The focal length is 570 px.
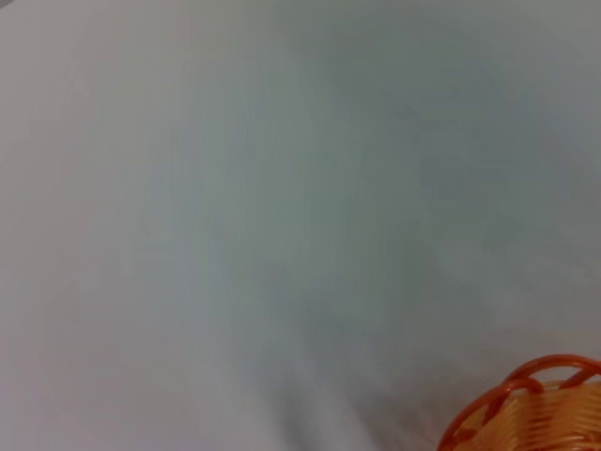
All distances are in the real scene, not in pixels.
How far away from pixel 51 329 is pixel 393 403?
0.436 feet

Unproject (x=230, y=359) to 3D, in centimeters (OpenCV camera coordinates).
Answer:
(-2.4, 5.0, 21.9)

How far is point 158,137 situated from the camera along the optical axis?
0.25 m

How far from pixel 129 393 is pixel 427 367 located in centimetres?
11.3

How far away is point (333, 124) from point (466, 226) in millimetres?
72

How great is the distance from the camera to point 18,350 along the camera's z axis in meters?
0.22

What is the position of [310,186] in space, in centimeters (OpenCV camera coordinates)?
(0.7, -1.8, 24.4)

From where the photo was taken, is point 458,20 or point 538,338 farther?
point 458,20

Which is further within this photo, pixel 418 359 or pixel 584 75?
pixel 584 75

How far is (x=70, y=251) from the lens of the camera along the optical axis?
0.23 metres

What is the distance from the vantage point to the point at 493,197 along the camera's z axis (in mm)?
246

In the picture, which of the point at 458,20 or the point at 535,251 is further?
the point at 458,20

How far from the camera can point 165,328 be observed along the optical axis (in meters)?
0.22

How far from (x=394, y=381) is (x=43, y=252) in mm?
147

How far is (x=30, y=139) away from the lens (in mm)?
246

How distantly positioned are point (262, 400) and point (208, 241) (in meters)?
0.07

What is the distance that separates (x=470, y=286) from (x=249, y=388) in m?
0.10

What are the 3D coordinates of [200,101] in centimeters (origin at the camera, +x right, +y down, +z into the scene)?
(-4.2, -5.7, 25.6)

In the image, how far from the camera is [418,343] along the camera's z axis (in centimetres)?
22.4

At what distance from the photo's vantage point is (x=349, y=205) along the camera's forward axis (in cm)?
24.2

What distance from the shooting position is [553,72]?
0.878ft
